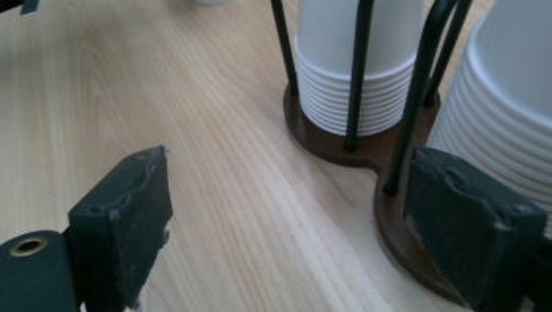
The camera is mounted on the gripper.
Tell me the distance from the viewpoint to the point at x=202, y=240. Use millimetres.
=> Roughly 209 millimetres.
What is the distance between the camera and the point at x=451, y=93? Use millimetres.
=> It's about 137 millimetres away.
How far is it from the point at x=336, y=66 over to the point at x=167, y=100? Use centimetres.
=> It comes to 16.1 centimetres.
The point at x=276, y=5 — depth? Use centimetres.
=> Approximately 19.6 centimetres.
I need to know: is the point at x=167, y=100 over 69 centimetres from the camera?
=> nope
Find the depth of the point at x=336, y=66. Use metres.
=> I'd say 0.185 metres.
